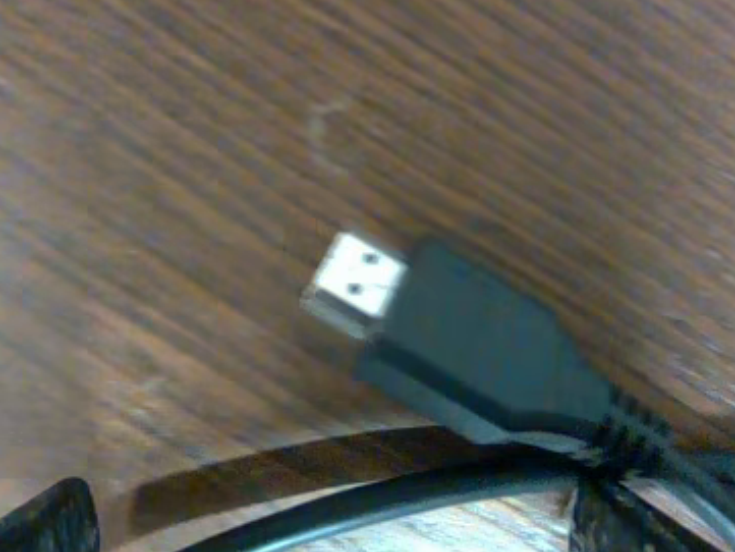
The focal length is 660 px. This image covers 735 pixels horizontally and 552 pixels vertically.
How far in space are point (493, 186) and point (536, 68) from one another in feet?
0.058

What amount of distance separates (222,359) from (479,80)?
56mm

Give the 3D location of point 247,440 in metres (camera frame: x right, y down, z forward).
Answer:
(-0.019, 0.026, 0.101)

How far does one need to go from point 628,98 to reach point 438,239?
0.110ft

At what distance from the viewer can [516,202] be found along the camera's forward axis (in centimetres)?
9.8

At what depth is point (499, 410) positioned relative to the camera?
0.091 meters

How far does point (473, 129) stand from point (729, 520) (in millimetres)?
68

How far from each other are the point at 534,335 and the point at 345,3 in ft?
0.178

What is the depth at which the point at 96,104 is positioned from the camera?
0.095 metres

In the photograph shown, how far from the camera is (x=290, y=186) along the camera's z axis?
0.317 feet

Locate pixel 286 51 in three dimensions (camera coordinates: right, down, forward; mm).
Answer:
(-12, -32, 94)

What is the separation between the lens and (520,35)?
0.311ft

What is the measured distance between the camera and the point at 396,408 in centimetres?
10.1

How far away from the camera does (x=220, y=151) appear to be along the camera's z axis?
96 mm

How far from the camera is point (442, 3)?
94mm

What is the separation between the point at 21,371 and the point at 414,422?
0.200 ft

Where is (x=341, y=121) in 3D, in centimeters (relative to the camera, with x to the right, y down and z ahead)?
(-0.4, -2.2, 9.6)

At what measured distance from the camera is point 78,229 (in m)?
0.097
